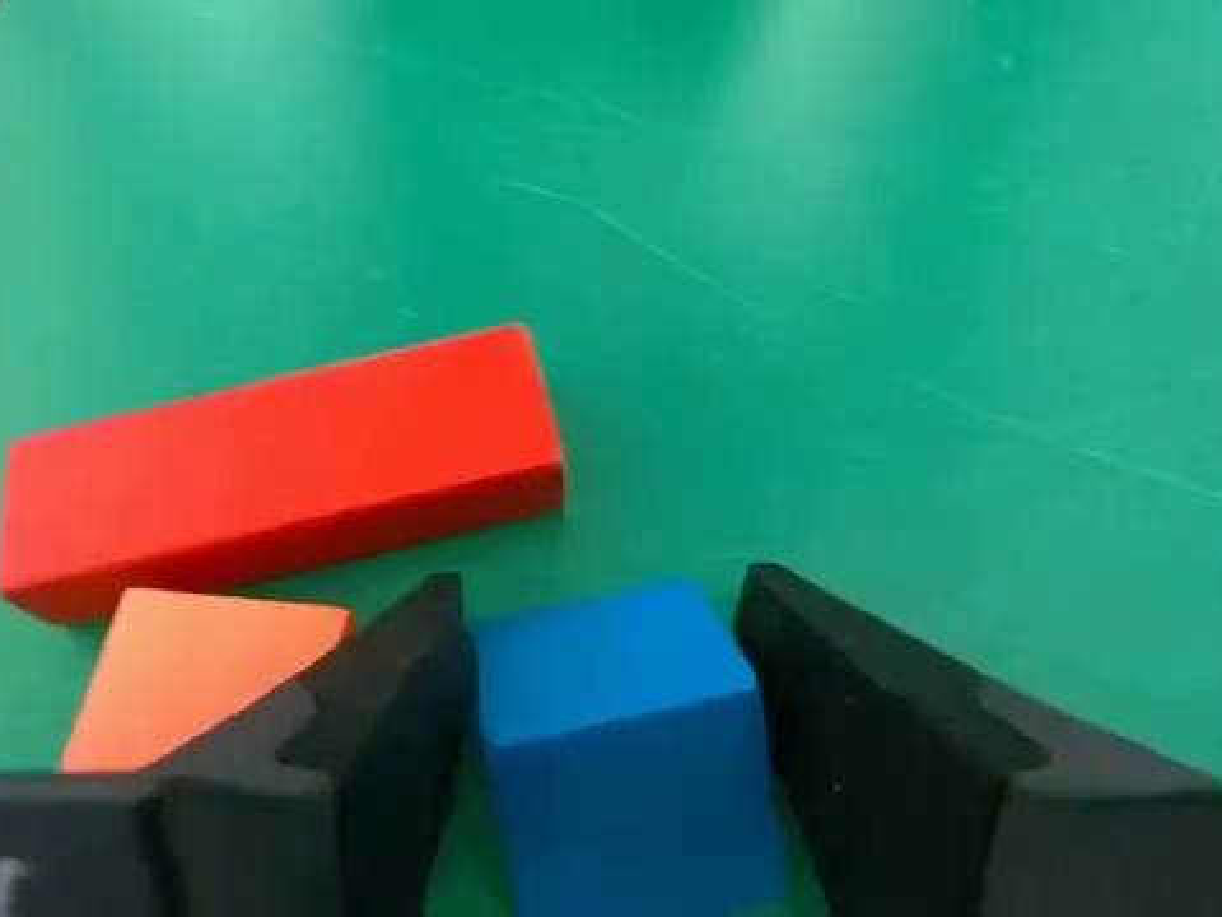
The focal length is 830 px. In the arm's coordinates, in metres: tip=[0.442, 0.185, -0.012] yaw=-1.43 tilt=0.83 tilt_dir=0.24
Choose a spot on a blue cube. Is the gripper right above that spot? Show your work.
Blue cube: pixel (612, 719)
Spot straight below the gripper: (602, 603)
Gap right in the image: about 0.001 m
Gap up in the image: about -0.016 m
Image right, in the arm's axes = (cos(yaw), sin(yaw)) = (cos(-1.43), sin(-1.43)) = (0.140, -0.990)
Image up, in the arm's axes = (-sin(yaw), cos(yaw)) = (0.990, 0.140)
Move = gap right * image right + gap up * image up = 0.001 * (0.140, -0.990) + (-0.016) * (0.990, 0.140) = (-0.016, -0.003) m
New position = tip + move = (0.442, 0.185) + (-0.016, -0.003) = (0.426, 0.182) m
Length of the move = sqrt((-0.016)^2 + (-0.003)^2) = 0.016 m
Lined up (within 0.02 m)? 0.016 < 0.02, so yes
